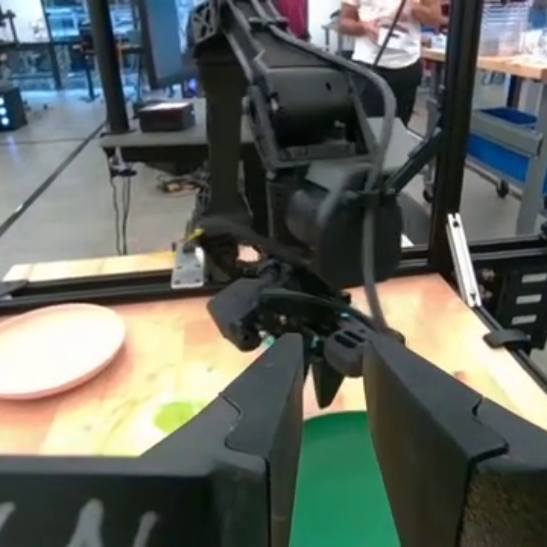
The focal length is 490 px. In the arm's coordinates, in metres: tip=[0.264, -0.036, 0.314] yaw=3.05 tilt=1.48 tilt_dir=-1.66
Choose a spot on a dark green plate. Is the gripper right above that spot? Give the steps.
Dark green plate: at (341, 514)
Spot straight below the gripper: below the image
Error right in the image: about 0.024 m
Error up in the image: about 0.213 m
Image right, in the arm's axes = (cos(yaw), sin(yaw)) = (cos(3.05), sin(3.05)) = (-0.996, 0.091)
Image up, in the arm's axes = (-sin(yaw), cos(yaw)) = (-0.091, -0.996)
Move = error right * image right + error up * image up = 0.024 * (-0.996, 0.091) + 0.213 * (-0.091, -0.996) = (-0.043, -0.210) m
New position = tip + move = (0.264, -0.036) + (-0.043, -0.210) = (0.221, -0.246) m
Length of the move = sqrt((-0.043)^2 + (-0.210)^2) = 0.214 m
Lined up (within 0.02 m)? 0.214 >= 0.02, so no
